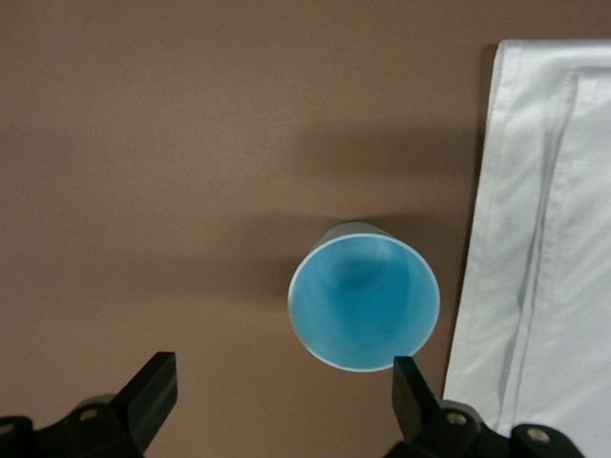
which of the spot at (101, 445) and the spot at (282, 382) does the camera see from farther away
spot at (282, 382)
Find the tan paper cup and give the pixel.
not in the image
Distance of the cup from the lens? (Unit: cm) Leave out the unit.
26.2
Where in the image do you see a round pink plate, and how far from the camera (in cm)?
no round pink plate in view
